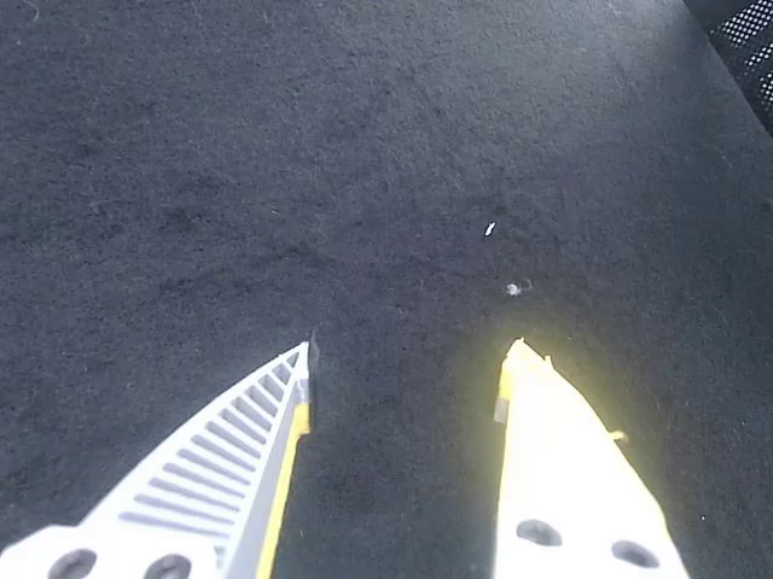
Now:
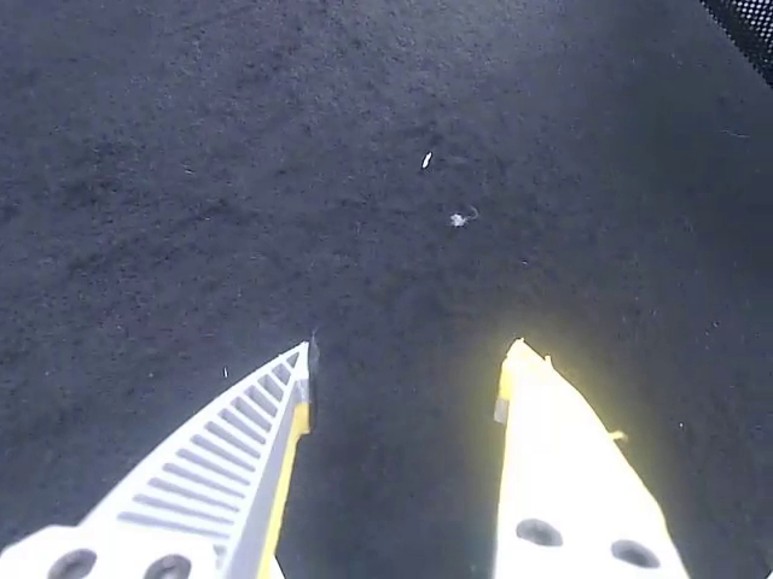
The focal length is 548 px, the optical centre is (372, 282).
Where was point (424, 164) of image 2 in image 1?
[487, 232]
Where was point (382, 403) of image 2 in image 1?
[425, 457]
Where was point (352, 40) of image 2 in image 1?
[433, 108]
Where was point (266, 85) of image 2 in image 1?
[353, 140]
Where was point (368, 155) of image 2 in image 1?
[437, 216]
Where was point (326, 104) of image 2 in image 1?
[404, 165]
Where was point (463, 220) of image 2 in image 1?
[518, 290]
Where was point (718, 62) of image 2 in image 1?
[764, 168]
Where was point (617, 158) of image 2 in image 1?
[664, 249]
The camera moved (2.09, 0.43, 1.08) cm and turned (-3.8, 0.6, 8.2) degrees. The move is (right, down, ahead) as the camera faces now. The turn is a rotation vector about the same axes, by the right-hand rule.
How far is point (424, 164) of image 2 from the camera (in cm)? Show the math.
Same point in image 1: (487, 232)
Lens distortion: small
Corrected for the turn = (487, 232) rotated by (3.8, -0.6, -8.2) degrees = (471, 180)
Parallax in x = 471 - 424 = 47 px
Pixels from centre = 471 - 372 = 99 px
Depth = (focal length * move right - pixels from centre * move ahead) / parallax = (548 * 2.09 - 99 * 1.08) / 47 = (1145.32 - 106.92) / 47 = 1038.4 / 47 = 22.1 cm
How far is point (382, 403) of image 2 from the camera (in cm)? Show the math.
Same point in image 1: (425, 457)
Lens distortion: small
Corrected for the turn = (425, 457) rotated by (3.8, -0.6, -8.2) degrees = (440, 409)
Parallax in x = 440 - 382 = 58 px
Pixels from centre = 440 - 372 = 68 px
Depth = (focal length * move right - pixels from centre * move ahead) / parallax = (548 * 2.09 - 68 * 1.08) / 58 = (1145.32 - 73.44) / 58 = 1071.88 / 58 = 18.5 cm
